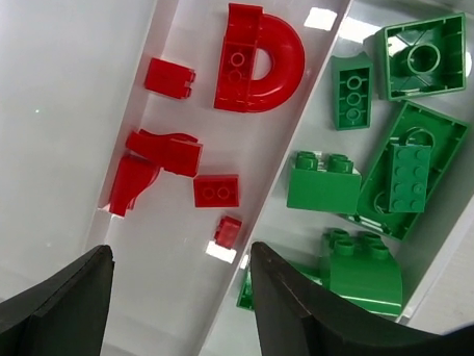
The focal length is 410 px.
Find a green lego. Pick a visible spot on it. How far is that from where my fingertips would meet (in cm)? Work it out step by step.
Where the fingertips would meet: at (180, 253), depth ~ 14.9 cm
Green lego: at (351, 72), depth ~ 18.9 cm
Forward = object depth - fingertip depth = 18.9 - 14.9 = 4.0 cm
Right of the fingertips ~ 7.8 cm
Down from the fingertips ~ -7.8 cm
Total distance = sqrt(forward**2 + right**2 + down**2) = sqrt(4.0**2 + 7.8**2 + (-7.8)**2) = 11.7 cm
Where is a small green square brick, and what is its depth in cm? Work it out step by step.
Pixel: (409, 159)
Edge pixels: (407, 211), (410, 145)
Apparent span = sqrt((410 - 407)**2 + (211 - 145)**2) = 66 px
Actual span ~ 3.1 cm
Distance = focal length * actual span / apparent span = 410 * 3.1 / 66 = 19.3 cm
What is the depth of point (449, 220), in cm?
18.0
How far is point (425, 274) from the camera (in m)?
0.183
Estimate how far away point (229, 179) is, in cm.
21.7
